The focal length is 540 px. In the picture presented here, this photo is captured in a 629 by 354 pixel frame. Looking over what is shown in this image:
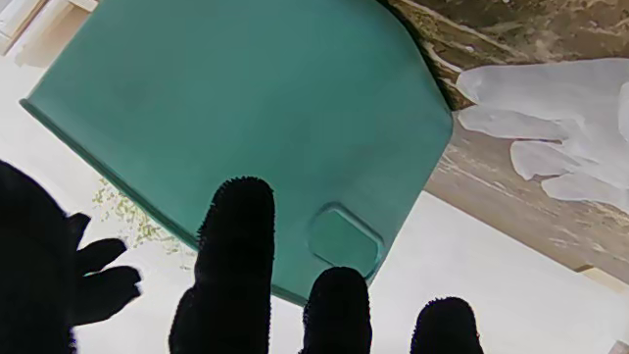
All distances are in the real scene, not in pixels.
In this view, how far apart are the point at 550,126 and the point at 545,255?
335 millimetres

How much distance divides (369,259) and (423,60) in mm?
116

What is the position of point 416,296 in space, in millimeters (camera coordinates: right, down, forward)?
(115, 136, 603)

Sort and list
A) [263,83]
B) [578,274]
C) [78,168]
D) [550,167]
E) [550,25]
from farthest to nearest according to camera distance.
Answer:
[78,168] > [578,274] > [550,167] > [263,83] > [550,25]

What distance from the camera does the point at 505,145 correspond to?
35.4 centimetres

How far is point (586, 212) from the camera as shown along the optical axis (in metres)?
0.371

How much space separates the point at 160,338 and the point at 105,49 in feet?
1.579

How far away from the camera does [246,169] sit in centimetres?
24.5

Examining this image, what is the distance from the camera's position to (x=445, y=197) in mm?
612

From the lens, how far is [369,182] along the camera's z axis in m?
0.289

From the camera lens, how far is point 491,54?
0.260 metres

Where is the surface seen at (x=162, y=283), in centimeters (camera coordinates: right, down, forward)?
(-21.0, 14.8, 71.9)

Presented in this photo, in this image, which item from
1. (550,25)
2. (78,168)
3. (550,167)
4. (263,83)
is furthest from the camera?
(78,168)

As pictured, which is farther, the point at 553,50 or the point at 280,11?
the point at 280,11

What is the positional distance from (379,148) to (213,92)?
89 millimetres

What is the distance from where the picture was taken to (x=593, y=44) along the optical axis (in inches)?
8.20

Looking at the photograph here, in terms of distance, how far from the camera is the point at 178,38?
293mm

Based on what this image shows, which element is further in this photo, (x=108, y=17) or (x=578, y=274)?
(x=578, y=274)

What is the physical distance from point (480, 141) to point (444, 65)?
9.2 centimetres

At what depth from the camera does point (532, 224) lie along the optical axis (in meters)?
0.485

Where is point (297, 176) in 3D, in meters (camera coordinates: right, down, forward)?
(-0.008, 0.000, 0.252)

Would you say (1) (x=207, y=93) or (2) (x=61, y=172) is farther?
(2) (x=61, y=172)

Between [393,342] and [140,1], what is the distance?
0.438m
